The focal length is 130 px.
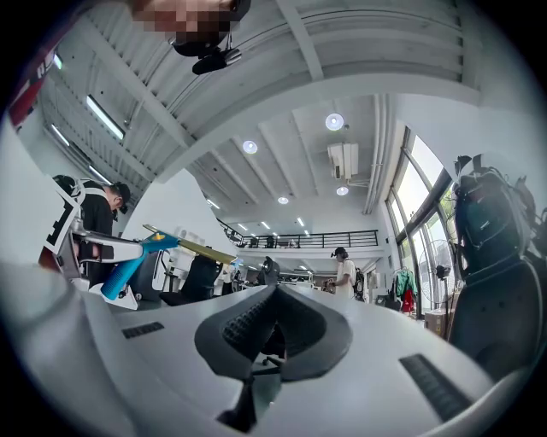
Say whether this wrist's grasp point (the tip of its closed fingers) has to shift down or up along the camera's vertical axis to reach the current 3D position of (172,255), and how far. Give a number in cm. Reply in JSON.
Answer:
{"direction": "down", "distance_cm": 92.0}

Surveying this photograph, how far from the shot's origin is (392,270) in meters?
3.515

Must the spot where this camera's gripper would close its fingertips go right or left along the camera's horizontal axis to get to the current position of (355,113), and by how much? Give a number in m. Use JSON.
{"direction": "right", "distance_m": 2.533}

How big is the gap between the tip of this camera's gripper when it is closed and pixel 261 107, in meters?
1.521

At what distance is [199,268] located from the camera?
1664mm

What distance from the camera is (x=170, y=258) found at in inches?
111.41

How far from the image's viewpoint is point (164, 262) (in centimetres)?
195.4

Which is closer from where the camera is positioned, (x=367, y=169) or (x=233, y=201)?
(x=367, y=169)

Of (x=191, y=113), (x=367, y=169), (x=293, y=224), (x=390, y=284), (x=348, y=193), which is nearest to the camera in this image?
(x=191, y=113)

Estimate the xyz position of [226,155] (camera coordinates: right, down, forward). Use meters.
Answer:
(-2.496, -3.128, 5.611)

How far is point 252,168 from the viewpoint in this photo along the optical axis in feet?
20.189

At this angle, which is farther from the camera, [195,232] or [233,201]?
[233,201]

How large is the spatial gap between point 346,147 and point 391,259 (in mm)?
4403

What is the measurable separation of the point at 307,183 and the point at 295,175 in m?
0.831

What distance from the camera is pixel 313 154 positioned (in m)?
5.085

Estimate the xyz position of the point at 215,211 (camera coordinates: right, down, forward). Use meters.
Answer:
(-4.717, -0.680, 9.119)

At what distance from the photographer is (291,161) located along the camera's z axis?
222.69 inches

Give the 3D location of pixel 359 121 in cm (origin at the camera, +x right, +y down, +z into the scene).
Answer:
(274.8, -336.5, 331.4)

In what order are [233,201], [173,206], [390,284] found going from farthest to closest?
[233,201] → [390,284] → [173,206]

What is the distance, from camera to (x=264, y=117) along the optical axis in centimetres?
113.6

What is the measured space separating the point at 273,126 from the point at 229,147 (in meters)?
2.210

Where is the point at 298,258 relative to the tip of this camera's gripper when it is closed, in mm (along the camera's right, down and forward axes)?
(998, 1815, 6044)

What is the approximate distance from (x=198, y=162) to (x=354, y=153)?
712.2 cm

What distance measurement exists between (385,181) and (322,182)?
2.912 metres

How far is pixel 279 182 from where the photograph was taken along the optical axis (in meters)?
6.819

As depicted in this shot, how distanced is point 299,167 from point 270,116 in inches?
200.25

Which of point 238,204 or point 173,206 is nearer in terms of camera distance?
point 173,206
